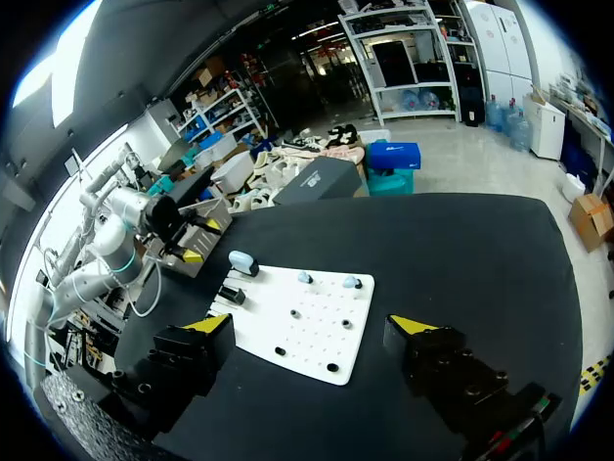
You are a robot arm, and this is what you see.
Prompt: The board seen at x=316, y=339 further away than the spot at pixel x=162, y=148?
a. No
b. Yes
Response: a. No

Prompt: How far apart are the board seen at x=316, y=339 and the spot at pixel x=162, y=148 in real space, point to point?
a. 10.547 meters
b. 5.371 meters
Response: b. 5.371 meters

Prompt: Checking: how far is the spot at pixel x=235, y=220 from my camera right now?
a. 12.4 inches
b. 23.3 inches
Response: b. 23.3 inches

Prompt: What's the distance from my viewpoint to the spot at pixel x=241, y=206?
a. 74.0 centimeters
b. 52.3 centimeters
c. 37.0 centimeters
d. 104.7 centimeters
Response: d. 104.7 centimeters

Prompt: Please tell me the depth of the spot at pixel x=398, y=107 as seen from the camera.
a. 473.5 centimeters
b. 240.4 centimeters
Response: b. 240.4 centimeters

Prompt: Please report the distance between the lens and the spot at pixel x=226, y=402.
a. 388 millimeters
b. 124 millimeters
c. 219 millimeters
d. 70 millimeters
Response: c. 219 millimeters

